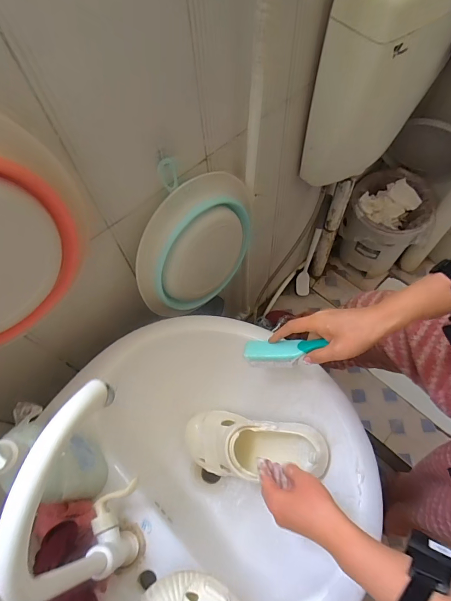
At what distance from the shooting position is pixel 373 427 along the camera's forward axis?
103.9cm

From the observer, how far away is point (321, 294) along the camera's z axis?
125.6cm

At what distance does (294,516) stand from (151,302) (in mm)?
436

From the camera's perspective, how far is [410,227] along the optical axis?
1.08 meters

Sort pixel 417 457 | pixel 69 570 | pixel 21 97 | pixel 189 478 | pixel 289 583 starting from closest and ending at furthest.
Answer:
pixel 69 570
pixel 21 97
pixel 289 583
pixel 189 478
pixel 417 457

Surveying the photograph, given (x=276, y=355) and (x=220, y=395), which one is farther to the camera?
(x=220, y=395)

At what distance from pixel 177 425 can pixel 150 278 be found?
0.903 feet

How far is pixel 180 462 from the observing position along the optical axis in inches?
24.01

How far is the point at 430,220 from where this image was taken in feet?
3.42

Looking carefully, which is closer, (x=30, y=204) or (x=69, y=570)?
(x=69, y=570)

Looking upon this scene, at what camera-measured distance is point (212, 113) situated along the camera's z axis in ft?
1.88

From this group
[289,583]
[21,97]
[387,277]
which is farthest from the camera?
[387,277]

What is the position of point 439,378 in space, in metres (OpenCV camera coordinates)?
(0.346, 0.127, 0.529)

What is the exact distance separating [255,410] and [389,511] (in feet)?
1.91

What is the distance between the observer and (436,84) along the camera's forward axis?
812mm

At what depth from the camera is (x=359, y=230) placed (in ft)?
3.53

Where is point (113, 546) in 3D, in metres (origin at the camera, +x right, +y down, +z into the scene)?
(-0.136, 0.301, 0.399)

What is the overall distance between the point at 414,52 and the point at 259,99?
0.30 metres

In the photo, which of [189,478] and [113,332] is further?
[113,332]

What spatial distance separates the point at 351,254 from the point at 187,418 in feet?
2.89

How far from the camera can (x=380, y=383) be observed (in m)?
1.07

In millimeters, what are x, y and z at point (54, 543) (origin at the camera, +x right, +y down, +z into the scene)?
(-202, 288, 391)

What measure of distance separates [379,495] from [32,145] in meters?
0.61
